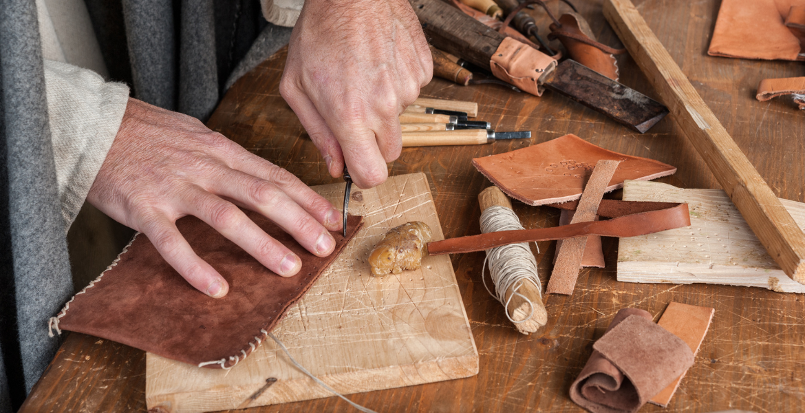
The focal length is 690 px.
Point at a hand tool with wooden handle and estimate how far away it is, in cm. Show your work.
Position in the image: (459, 137)
Opposite edges: (402, 140), (530, 133)
Span in pixels = √((530 − 402)² + (140 − 133)²) = 128 px
Real span ≈ 11.3 cm
Distance from the camera = focal length × real span / span in pixels = 690 × 11.3 / 128 = 60.9 cm
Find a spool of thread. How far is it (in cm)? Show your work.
Position in the image: (512, 265)
Opposite edges: (488, 188), (531, 331)
Span in pixels = √((531 − 488)² + (331 − 188)²) = 149 px
Real span ≈ 9.9 cm
Distance from the camera = focal length × real span / span in pixels = 690 × 9.9 / 149 = 45.8 cm
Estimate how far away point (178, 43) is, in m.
0.668
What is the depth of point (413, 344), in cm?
43.0
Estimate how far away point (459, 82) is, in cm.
69.7
